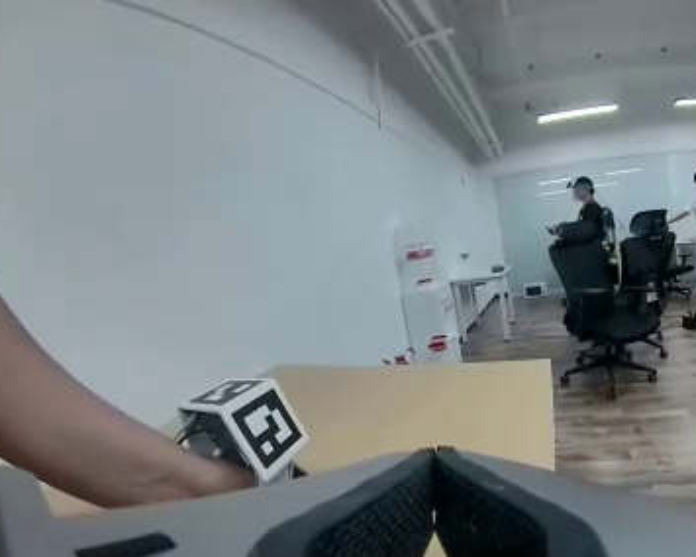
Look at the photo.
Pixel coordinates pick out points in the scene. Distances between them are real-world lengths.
Q: Compute the norm of the vector from point (671, 301) to point (659, 405).
A: 2.38 meters
Q: Compute the norm of the vector from point (210, 81) to point (467, 320).
A: 3.01 meters
Q: Compute the norm of the vector from point (344, 279) to point (659, 436).
A: 1.74 meters
Q: what is distance of point (659, 405) to the camera
A: 0.90 meters
Q: Compare the depth of point (671, 301) and point (659, 436). Which is farther?
A: point (671, 301)
Q: distance from camera to point (495, 326)?
A: 3.08 meters
Q: How far back from the lens is point (344, 279)?
A: 1.53 meters
Q: What's the range from the camera to point (467, 320)?
A: 3.07 meters
